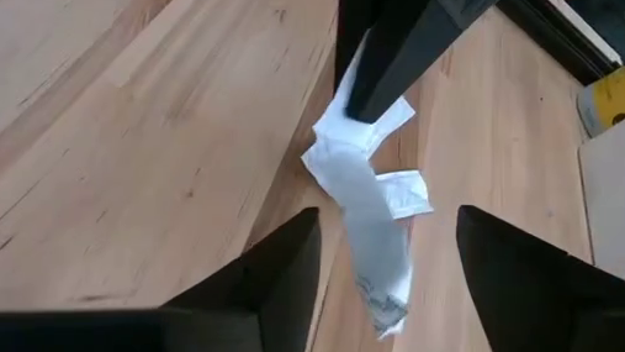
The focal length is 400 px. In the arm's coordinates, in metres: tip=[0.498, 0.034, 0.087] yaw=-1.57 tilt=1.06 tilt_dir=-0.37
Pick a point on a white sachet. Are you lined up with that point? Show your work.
White sachet: at (353, 138)
Spot straight below the gripper: (397, 220)
Gap right in the image ≈ -0.015 m
Gap up in the image ≈ 0.021 m
Image right, in the arm's axes = (cos(yaw), sin(yaw)) = (cos(-1.57), sin(-1.57)) = (0.001, -1.000)
Image up, in the arm's axes = (-sin(yaw), cos(yaw)) = (1.000, 0.001)
Move = gap right × image right + gap up × image up = -0.015 × (0.001, -1.000) + 0.021 × (1.000, 0.001) = (0.021, 0.015) m
Goal = tip + move = (0.498, 0.034) + (0.021, 0.015) = (0.519, 0.049) m
Length of the move = √(0.021² + 0.015²) = 0.026 m
Lined up (within 0.02 m)? 0.026 ≥ 0.02, so no
